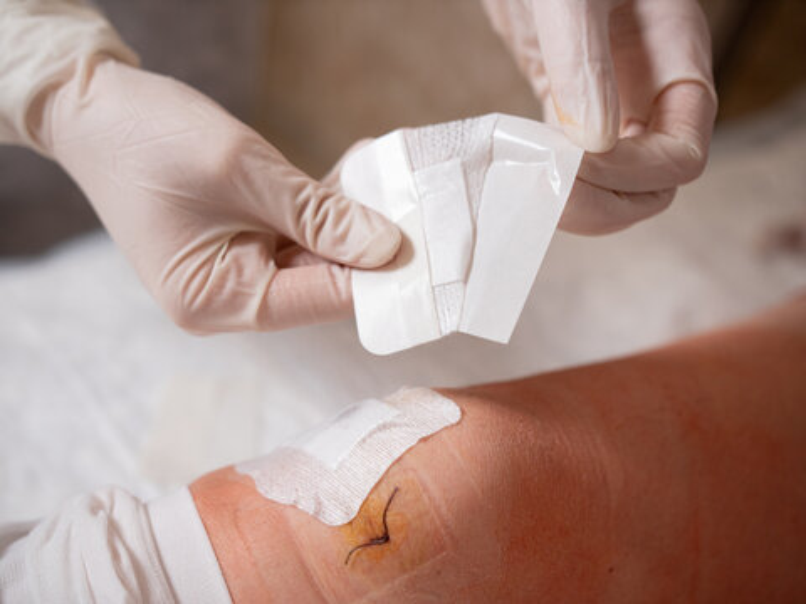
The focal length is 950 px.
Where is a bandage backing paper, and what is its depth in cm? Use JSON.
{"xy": [459, 225], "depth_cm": 33.7}
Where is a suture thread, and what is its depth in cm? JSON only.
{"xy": [376, 539], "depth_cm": 31.6}
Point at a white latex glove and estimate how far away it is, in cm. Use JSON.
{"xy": [210, 205], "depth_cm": 36.5}
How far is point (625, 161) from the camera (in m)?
0.358
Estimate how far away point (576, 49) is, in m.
0.356
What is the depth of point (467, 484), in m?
0.326
